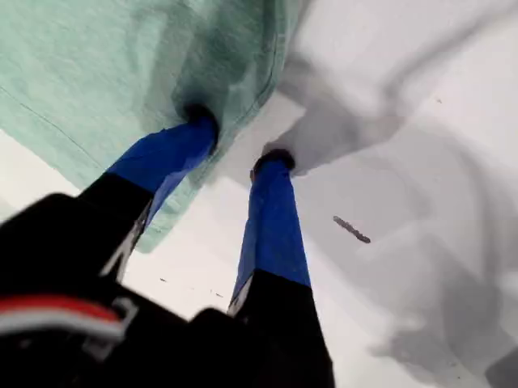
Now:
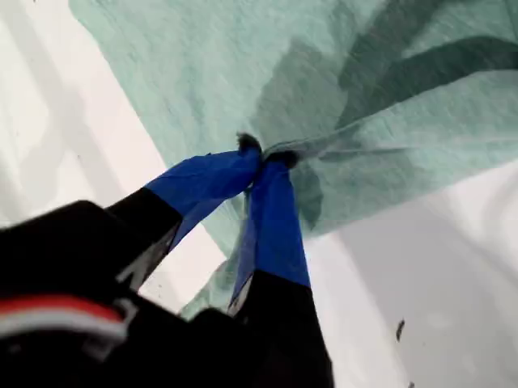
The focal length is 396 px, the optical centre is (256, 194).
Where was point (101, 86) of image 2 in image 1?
out of view
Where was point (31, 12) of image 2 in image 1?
out of view
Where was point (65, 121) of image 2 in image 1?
out of view
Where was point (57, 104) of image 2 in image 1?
out of view
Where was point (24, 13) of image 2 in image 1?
out of view
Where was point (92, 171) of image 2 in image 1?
out of view
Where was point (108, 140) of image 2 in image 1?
out of view
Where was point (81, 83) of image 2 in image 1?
out of view
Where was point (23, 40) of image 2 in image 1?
out of view
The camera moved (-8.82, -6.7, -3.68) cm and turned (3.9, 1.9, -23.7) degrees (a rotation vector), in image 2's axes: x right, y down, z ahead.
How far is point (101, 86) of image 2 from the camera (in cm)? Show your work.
Match in image 1: out of view, so can't triangulate
Depth by eye ≈ 29.3 cm
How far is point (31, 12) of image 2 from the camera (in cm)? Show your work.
Match in image 1: out of view, so can't triangulate
Depth by eye ≈ 31.1 cm
